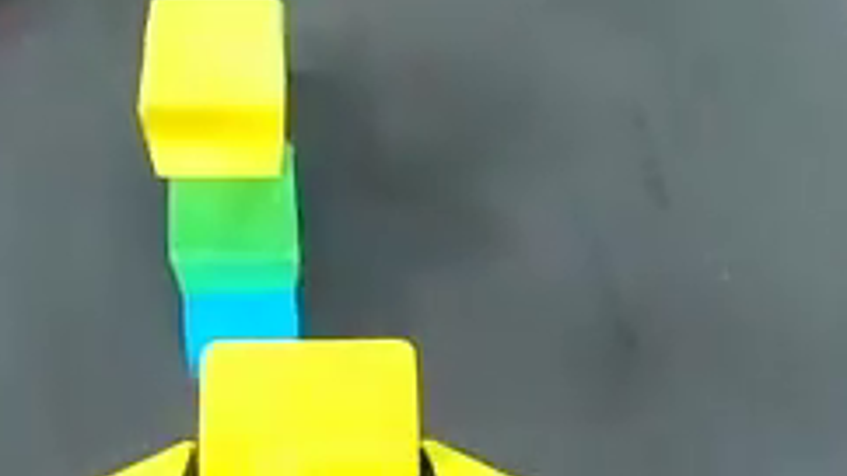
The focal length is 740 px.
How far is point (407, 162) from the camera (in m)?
0.25
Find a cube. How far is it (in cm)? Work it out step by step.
Position in the image: (306, 439)
Endpoints: (197, 448), (421, 448)
Apparent span = 421 - 197 = 224 px
Real span ≈ 3.2 cm
Distance = focal length × real span / apparent span = 740 × 3.2 / 224 = 10.6 cm
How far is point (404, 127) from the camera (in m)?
0.26
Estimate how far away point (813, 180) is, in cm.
26.2
